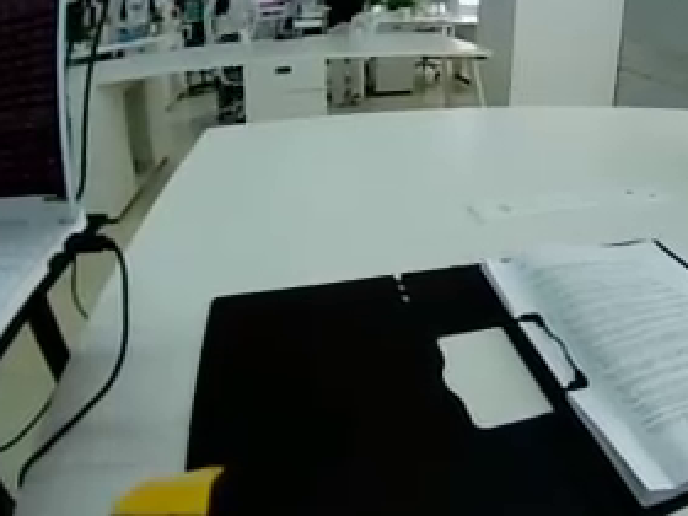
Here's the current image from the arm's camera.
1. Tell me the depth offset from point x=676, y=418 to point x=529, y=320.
12.9 centimeters
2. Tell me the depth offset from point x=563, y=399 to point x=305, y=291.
17.1 centimeters
